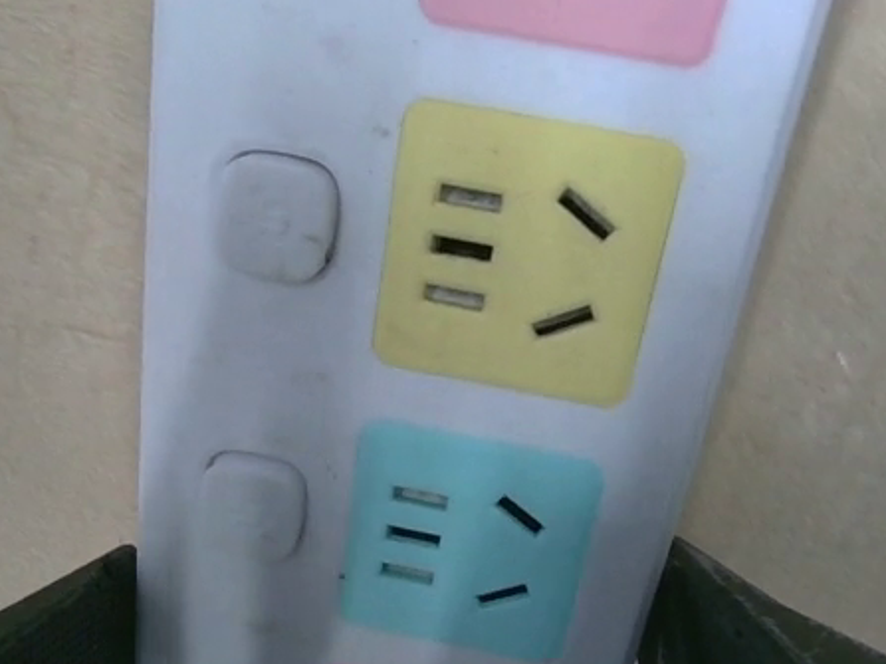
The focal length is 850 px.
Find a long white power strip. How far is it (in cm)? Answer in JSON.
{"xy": [474, 111], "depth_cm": 10.1}
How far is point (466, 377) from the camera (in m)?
0.113
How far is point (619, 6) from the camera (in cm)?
9.7
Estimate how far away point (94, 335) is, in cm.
15.0
